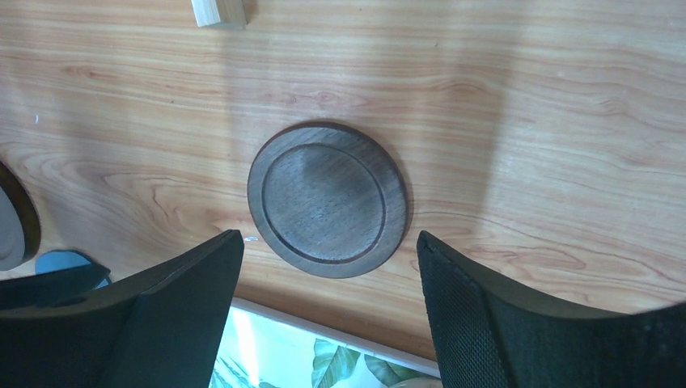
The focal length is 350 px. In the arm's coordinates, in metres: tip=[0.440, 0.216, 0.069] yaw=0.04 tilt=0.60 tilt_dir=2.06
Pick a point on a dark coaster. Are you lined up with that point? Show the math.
Dark coaster: pixel (327, 196)
Where the gripper would land if it went straight down: (350, 206)
Error right in the image ≈ -0.012 m
Error up in the image ≈ 0.004 m
Image right, in the arm's axes = (cos(yaw), sin(yaw)) = (cos(0.04), sin(0.04)) = (0.999, 0.040)
Image up, in the arm's axes = (-sin(yaw), cos(yaw)) = (-0.040, 0.999)
Move = error right · image right + error up · image up = -0.012 · (0.999, 0.040) + 0.004 · (-0.040, 0.999) = (-0.012, 0.004) m
New position = tip + move = (0.440, 0.216) + (-0.012, 0.004) = (0.428, 0.220) m
Distance to move = √((-0.012)² + 0.004²) = 0.013 m
Lined up (within 0.02 m)? 0.013 < 0.02, so yes
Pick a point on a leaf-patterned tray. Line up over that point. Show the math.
Leaf-patterned tray: pixel (281, 352)
Where the gripper would land if it went straight down: (350, 206)
Error right in the image ≈ -0.049 m
Error up in the image ≈ -0.114 m
Image right, in the arm's axes = (cos(yaw), sin(yaw)) = (cos(0.04), sin(0.04)) = (0.999, 0.040)
Image up, in the arm's axes = (-sin(yaw), cos(yaw)) = (-0.040, 0.999)
Move = error right · image right + error up · image up = -0.049 · (0.999, 0.040) + (-0.114) · (-0.040, 0.999) = (-0.044, -0.116) m
New position = tip + move = (0.440, 0.216) + (-0.044, -0.116) = (0.396, 0.100) m
Distance to move = √((-0.044)² + (-0.116)²) = 0.124 m
Lined up before moving (within 0.02 m)? 0.124 ≥ 0.02, so no
